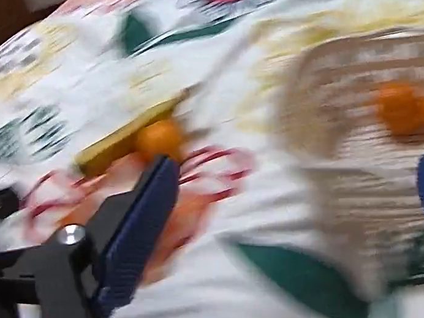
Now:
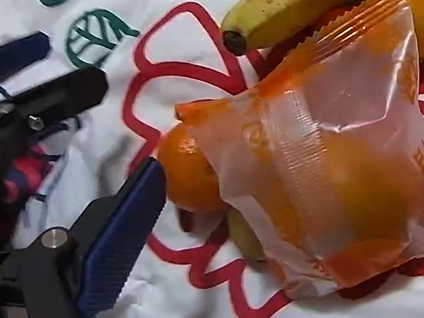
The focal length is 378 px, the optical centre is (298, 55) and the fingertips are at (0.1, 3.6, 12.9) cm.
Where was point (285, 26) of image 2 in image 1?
[103, 164]
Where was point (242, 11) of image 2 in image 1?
[81, 156]
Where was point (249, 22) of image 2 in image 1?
[85, 159]
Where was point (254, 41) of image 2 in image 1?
[90, 169]
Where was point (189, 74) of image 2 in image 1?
[59, 206]
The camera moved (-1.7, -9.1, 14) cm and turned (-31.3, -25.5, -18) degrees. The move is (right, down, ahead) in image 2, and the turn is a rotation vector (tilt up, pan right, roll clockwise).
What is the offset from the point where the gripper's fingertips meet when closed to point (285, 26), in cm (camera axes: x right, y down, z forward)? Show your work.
In image 1: (103, 164)
Lens distortion: too large to triangulate
Estimated depth ≈ 15.4 cm
Right of the camera = (x - centre x) × depth / focal length = (285 - 298) × 15.4 / 378 = -0.5 cm
Down from the camera = (y - centre y) × depth / focal length = (26 - 55) × 15.4 / 378 = -1.2 cm
Offset = (right, down, depth) - fingertips = (-0.5, -1.2, 15.4) - (0.1, 3.6, 12.9) = (-0.6, -4.8, 2.5) cm
If I closed now, would that point be between the fingertips? no
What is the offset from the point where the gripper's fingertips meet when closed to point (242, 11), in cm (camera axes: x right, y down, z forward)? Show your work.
In image 1: (81, 156)
Lens distortion: too large to triangulate
Estimated depth ≈ 14.5 cm
Right of the camera = (x - centre x) × depth / focal length = (242 - 298) × 14.5 / 378 = -2.1 cm
Down from the camera = (y - centre y) × depth / focal length = (11 - 55) × 14.5 / 378 = -1.7 cm
Offset = (right, down, depth) - fingertips = (-2.1, -1.7, 14.5) - (0.1, 3.6, 12.9) = (-2.2, -5.3, 1.6) cm
If I closed now, would that point be between the fingertips? no
